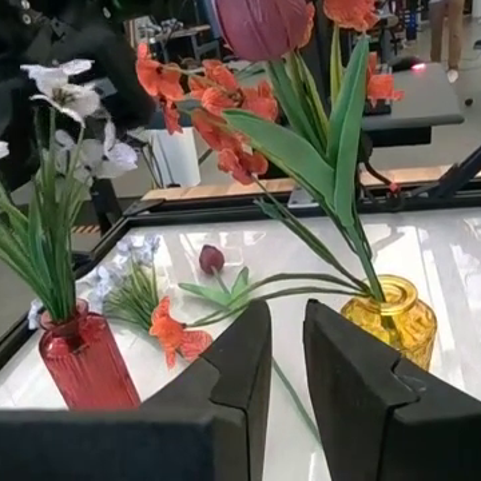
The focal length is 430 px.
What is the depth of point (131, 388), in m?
0.347
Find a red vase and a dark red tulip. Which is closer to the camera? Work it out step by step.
Red vase: pixel (79, 352), depth ≈ 30.2 cm
Dark red tulip: pixel (213, 261), depth ≈ 56.2 cm
Comparison: 30.2 < 56.2
Answer: red vase
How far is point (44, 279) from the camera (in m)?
0.278
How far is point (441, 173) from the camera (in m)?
0.682
